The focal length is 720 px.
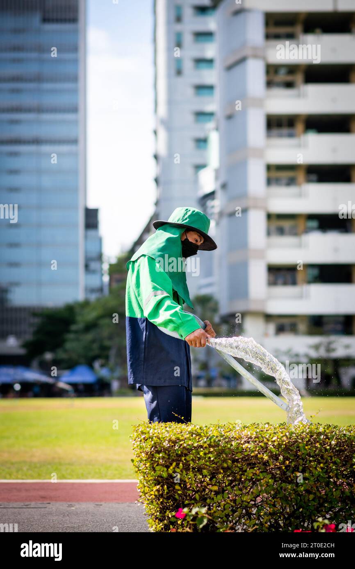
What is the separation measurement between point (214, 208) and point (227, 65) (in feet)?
44.7

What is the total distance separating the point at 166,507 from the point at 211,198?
224 ft

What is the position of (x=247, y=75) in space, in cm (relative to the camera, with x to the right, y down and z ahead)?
(590, -1771, 6050)

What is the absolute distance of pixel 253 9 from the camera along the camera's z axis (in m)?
61.1

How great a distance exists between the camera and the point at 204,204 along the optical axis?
73562 mm

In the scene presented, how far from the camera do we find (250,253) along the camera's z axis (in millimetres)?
59156

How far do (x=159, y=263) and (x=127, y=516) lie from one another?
2455 millimetres

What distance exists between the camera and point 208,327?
16.6ft

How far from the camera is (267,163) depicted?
60188 mm

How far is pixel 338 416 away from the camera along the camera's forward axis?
21.9m

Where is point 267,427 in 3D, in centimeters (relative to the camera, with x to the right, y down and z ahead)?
(55, 87, 436)

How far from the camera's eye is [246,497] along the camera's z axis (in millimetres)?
3986

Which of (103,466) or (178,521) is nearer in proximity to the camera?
(178,521)

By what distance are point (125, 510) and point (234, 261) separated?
55269 mm

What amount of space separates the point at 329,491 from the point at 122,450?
9.82 metres

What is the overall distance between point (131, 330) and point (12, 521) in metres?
2.16

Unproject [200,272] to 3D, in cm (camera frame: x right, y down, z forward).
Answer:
(241, -128, 7594)

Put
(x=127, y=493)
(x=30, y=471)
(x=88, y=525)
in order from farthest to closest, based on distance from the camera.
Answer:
(x=30, y=471)
(x=127, y=493)
(x=88, y=525)

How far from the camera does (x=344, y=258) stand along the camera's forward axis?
5866 centimetres

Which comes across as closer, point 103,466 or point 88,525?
point 88,525

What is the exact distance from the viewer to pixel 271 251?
59.2 meters

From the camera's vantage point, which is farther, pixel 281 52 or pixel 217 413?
pixel 281 52
